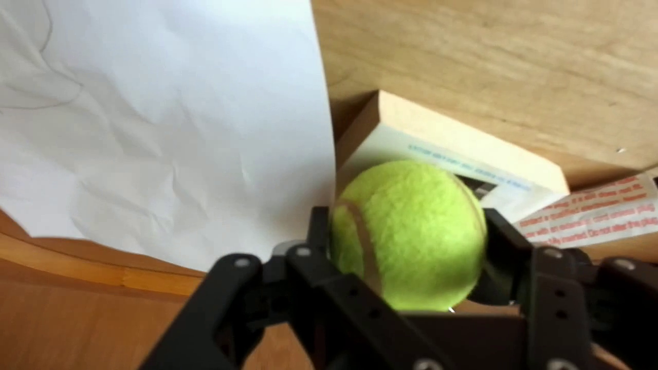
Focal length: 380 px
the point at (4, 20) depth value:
12.9 cm.
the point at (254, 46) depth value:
13.1 cm.
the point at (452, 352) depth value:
8.3 cm.
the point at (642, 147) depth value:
16.7 cm.
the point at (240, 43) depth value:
13.0 cm.
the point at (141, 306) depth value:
37.0 cm.
